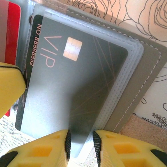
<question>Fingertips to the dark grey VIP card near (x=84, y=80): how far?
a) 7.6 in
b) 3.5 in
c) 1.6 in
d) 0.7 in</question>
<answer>c</answer>
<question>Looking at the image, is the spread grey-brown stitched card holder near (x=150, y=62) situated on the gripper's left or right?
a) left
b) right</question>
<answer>b</answer>
